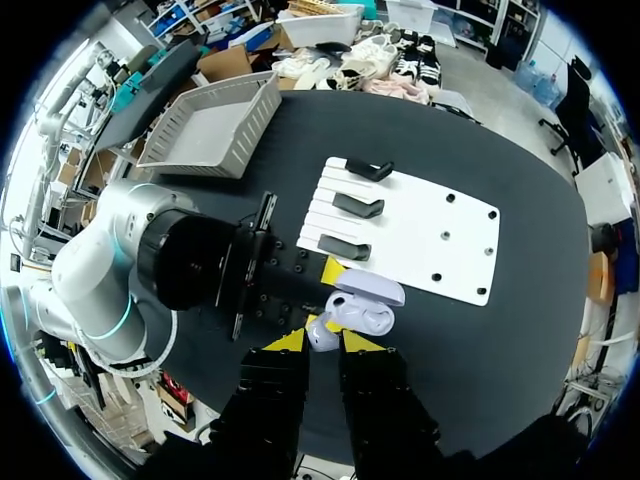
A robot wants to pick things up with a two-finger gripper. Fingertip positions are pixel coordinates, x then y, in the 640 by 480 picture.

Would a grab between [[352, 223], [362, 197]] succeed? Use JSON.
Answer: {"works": true}

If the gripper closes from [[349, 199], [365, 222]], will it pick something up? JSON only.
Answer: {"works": false, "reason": "finger_hits_object"}

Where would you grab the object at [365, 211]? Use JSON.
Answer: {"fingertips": [[354, 224], [361, 196]]}

